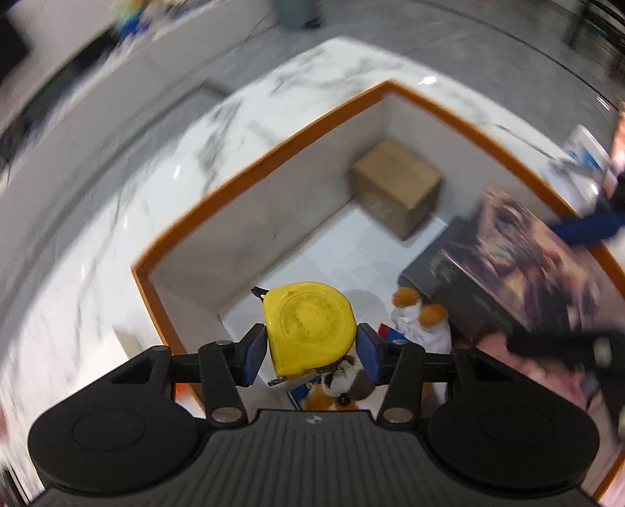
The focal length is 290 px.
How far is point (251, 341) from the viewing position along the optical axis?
0.392ft

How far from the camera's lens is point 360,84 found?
13.19 inches

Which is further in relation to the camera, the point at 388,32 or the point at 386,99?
the point at 388,32

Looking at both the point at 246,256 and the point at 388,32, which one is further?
the point at 388,32

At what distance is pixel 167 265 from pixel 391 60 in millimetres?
420

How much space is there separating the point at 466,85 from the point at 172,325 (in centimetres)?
126.9

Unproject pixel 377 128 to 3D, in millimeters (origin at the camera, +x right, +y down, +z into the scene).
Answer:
(49, -103, 206)

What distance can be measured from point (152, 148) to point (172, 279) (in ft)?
3.679

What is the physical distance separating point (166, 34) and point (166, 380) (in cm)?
161.3

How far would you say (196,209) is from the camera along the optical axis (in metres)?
0.150

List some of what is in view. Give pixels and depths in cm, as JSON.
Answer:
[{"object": "yellow tape measure", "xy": [309, 324], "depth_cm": 13.8}]

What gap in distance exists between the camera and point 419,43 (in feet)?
3.492

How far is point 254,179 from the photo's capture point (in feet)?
0.553

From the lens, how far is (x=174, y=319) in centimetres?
15.5

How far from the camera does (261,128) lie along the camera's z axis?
32.2 centimetres

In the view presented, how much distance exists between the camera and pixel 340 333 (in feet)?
0.447

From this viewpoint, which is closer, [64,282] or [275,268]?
[275,268]

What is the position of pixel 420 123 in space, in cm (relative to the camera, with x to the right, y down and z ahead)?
(7.6, -9.8, 18.2)
